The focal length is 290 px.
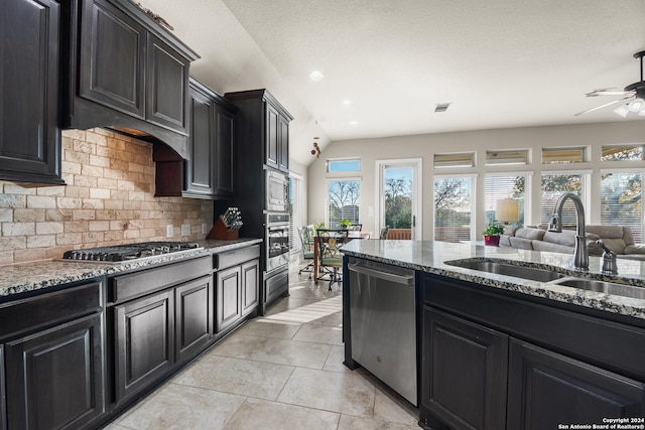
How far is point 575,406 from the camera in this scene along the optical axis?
3.29 feet

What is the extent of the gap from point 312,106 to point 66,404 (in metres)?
4.54

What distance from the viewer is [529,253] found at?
2037 millimetres

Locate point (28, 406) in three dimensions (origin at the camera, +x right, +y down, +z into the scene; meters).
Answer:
(-1.23, 0.80, 1.23)

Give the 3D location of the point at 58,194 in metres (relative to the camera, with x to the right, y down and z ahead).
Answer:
(-1.64, -0.13, 1.83)

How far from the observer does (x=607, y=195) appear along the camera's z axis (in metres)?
5.92

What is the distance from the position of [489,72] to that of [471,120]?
2093 millimetres

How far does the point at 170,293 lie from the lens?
6.62ft

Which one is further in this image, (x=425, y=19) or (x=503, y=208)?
(x=503, y=208)

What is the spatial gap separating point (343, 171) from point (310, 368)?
5329mm

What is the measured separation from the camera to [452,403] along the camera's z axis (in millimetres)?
1447

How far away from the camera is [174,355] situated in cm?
206

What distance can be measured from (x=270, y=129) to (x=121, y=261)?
7.50ft

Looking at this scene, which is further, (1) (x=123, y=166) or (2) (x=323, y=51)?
(2) (x=323, y=51)

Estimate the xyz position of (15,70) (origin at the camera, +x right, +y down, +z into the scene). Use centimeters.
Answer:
(-137, -64, 131)

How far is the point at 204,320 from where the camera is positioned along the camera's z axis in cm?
239

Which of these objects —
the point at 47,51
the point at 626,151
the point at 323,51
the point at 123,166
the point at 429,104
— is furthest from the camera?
the point at 626,151

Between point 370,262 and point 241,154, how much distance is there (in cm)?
214

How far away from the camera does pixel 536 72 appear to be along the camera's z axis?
3729 millimetres

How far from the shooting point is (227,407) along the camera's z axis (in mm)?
1795

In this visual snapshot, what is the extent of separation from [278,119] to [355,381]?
303cm

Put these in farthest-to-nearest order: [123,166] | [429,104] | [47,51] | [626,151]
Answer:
[626,151] > [429,104] > [123,166] > [47,51]

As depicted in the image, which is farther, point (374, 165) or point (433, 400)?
point (374, 165)
